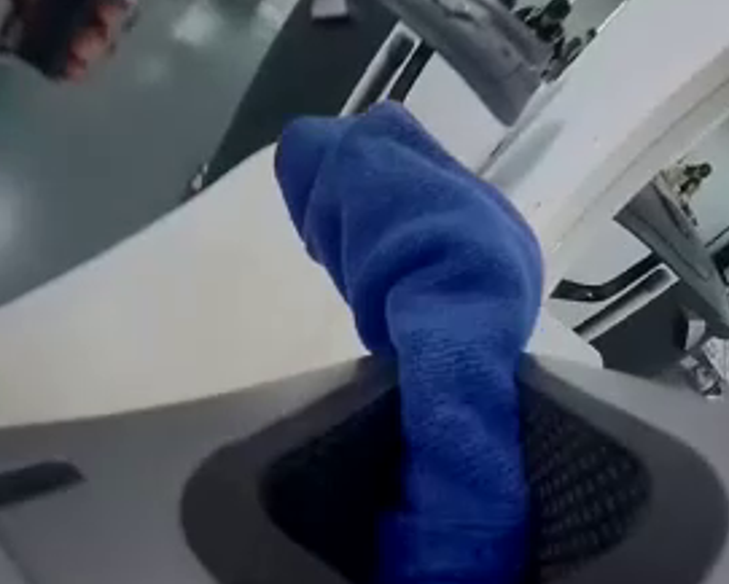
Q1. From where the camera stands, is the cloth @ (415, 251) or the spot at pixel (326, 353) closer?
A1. The cloth @ (415, 251)

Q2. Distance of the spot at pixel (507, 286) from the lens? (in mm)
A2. Approx. 101 millimeters

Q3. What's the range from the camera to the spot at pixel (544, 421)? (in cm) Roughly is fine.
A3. Approx. 9 centimeters

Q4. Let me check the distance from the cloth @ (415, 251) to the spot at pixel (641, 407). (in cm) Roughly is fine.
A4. Approx. 6 centimeters

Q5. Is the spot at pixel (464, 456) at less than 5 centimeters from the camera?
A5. No

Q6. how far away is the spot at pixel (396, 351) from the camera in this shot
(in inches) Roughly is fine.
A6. Approx. 4 inches

